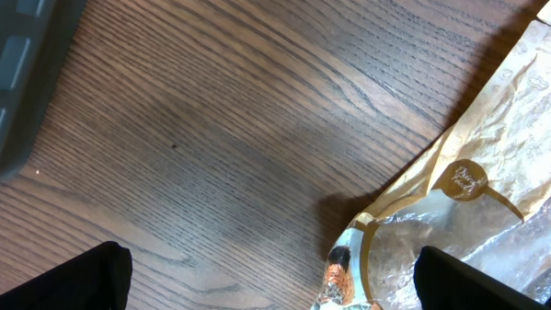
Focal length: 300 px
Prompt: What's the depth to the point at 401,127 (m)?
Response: About 0.182 metres from the camera.

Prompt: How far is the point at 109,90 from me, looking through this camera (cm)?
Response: Depth: 18.5 centimetres.

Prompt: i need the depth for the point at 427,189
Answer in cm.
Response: About 17.7 centimetres.

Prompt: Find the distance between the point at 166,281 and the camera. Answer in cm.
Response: Roughly 21.6 centimetres from the viewpoint.

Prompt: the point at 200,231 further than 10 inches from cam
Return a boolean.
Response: False

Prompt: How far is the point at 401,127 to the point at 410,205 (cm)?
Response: Estimated: 4.7 centimetres.

